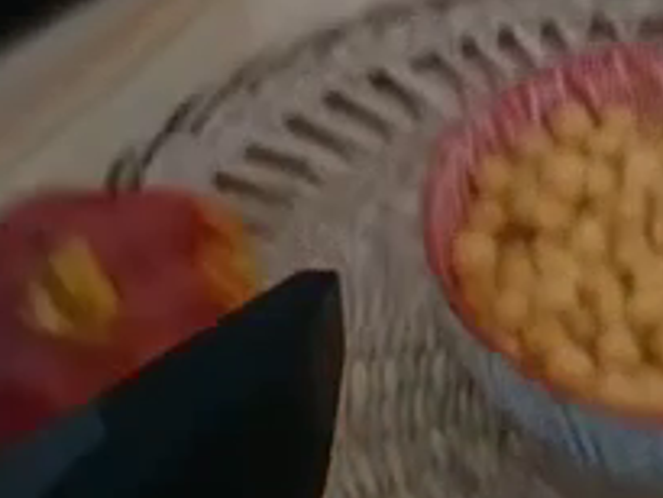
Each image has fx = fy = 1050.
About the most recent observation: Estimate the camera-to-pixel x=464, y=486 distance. About 27.5 centimetres from the camera.
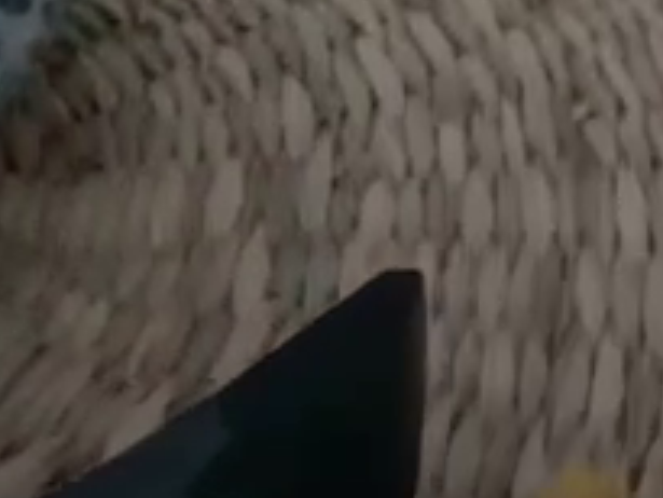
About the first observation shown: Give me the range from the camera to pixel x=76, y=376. 22.0 centimetres.
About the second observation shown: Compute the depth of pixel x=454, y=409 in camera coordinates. 13.1 centimetres, roughly.
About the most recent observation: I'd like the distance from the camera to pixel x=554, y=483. It's 12.5 centimetres away.
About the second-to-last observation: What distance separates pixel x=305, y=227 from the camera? The camera is 33.8 centimetres from pixel x=305, y=227.
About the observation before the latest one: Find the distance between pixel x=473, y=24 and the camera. 39.1 centimetres.
